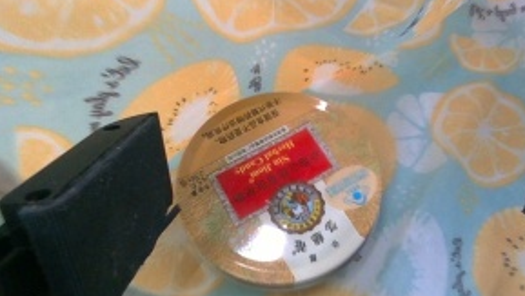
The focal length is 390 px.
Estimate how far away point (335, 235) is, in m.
0.12
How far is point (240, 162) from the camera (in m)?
0.14
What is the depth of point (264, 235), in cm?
12.6
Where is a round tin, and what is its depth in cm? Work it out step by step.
Location: (287, 191)
Edge pixels: (278, 93), (278, 286)
Apparent size = 286 - 93 = 193 px
Real size ≈ 6.9 cm
Distance from the camera = focal length * real size / apparent size = 390 * 6.9 / 193 = 13.9 cm
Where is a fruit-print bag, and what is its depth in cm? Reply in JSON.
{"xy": [484, 69], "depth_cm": 17.5}
